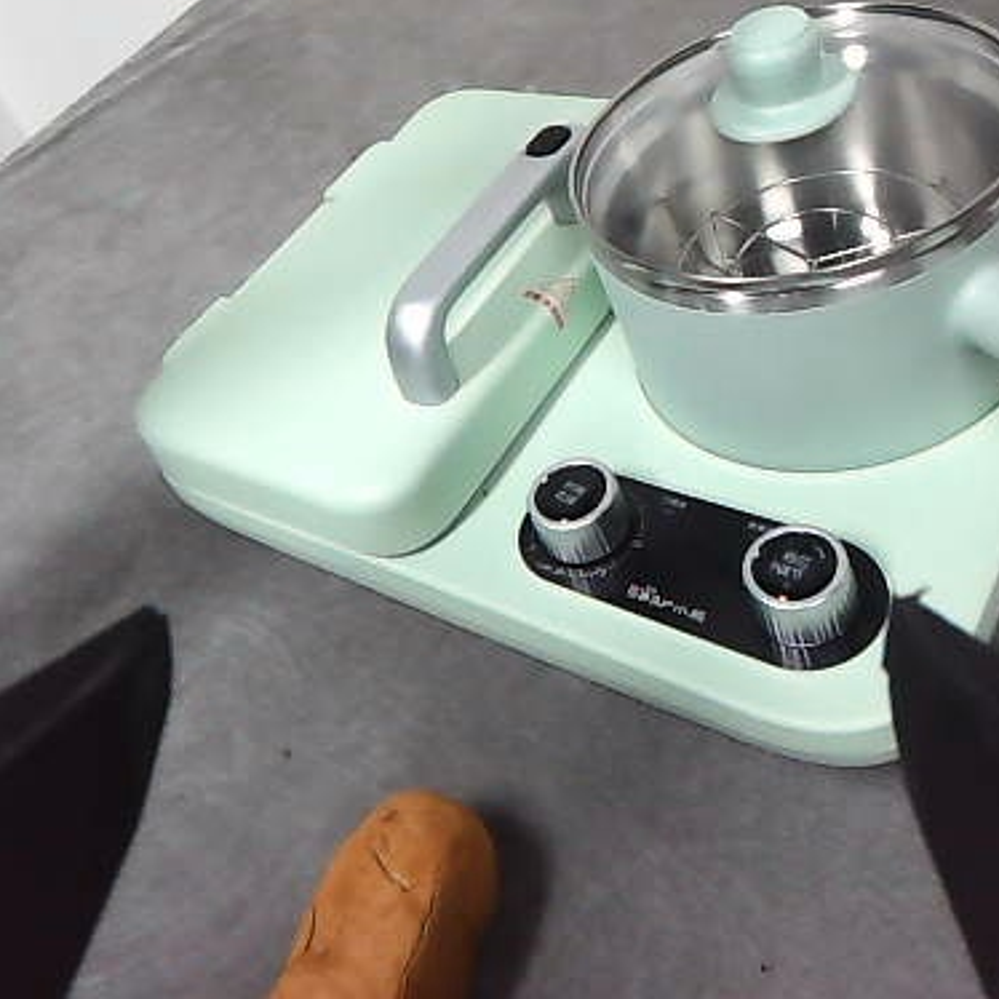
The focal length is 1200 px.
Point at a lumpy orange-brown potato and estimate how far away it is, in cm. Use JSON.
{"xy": [393, 909], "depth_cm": 36.4}
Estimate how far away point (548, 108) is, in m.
0.587
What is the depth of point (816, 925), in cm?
36.9
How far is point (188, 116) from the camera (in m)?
0.927
